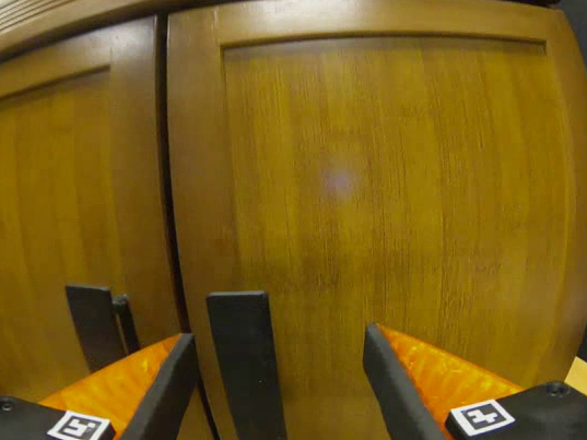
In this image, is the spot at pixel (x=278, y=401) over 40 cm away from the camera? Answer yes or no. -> no
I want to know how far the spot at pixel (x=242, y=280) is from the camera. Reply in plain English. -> Estimated at 18.6 cm.
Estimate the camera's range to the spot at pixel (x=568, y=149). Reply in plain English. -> Maybe 16.4 cm.
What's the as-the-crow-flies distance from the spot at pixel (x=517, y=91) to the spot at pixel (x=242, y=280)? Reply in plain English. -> Estimated: 20.2 cm.
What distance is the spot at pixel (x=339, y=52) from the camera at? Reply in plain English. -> About 16.8 cm from the camera.
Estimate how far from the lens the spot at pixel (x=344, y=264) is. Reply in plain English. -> Depth: 18.2 cm.
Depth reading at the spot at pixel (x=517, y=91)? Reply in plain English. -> Estimated at 16.3 cm.
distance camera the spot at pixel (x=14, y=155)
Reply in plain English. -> Estimated at 18.3 cm.
